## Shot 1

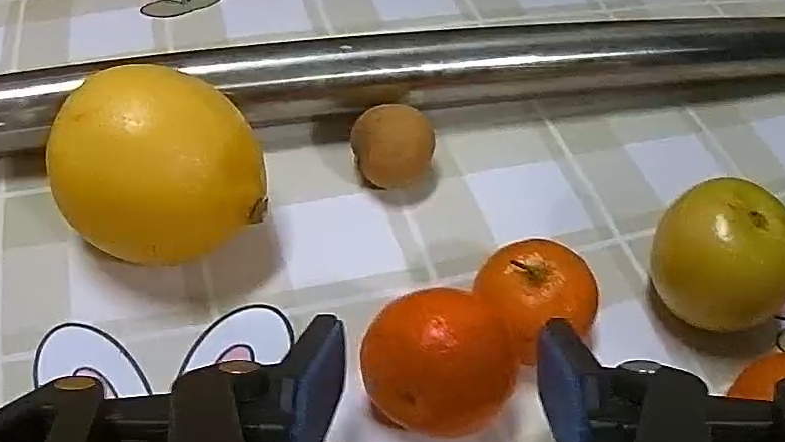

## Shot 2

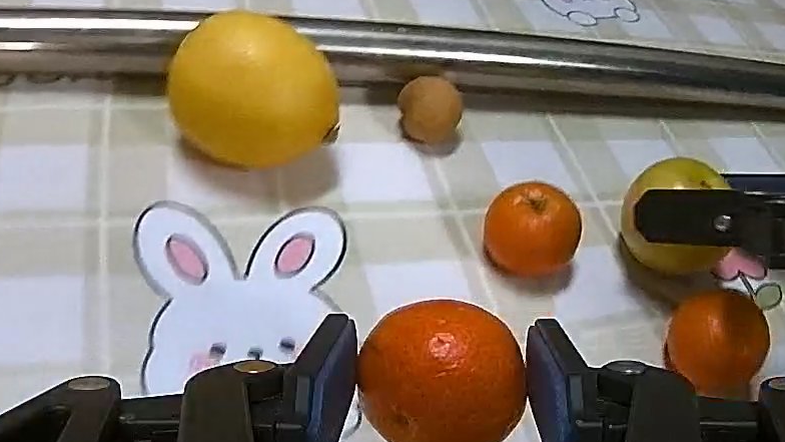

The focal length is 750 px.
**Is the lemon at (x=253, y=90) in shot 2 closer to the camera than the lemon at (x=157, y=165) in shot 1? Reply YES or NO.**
NO.

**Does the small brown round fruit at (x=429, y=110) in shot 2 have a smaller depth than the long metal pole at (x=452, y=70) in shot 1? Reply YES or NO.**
NO.

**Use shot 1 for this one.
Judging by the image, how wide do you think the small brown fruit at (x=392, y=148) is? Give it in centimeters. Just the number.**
2.6

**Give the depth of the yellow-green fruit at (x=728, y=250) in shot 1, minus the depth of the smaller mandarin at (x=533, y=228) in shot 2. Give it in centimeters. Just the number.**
-6.3

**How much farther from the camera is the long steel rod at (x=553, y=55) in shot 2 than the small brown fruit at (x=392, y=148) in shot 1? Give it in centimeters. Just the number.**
10.6

